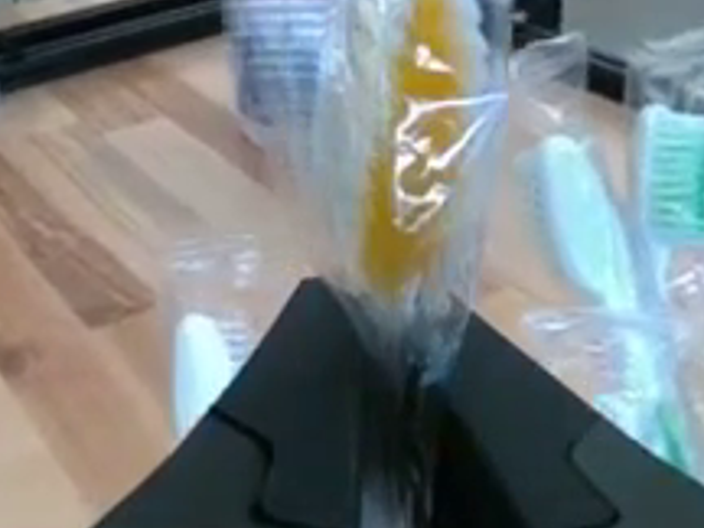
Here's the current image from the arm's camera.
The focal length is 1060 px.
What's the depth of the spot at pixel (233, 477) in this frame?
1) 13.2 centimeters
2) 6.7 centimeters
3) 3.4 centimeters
2) 6.7 centimeters
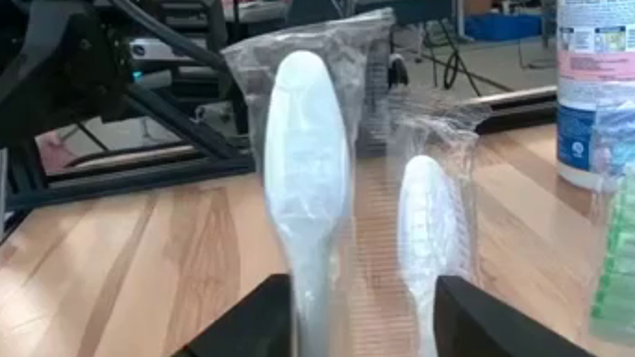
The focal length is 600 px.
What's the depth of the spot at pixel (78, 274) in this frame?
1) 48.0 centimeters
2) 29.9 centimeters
1) 48.0 centimeters
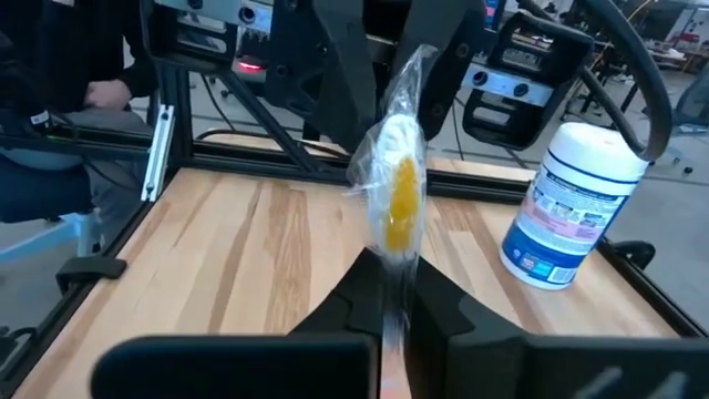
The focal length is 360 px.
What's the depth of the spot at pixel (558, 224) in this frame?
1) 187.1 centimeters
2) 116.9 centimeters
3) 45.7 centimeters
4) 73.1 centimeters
3) 45.7 centimeters
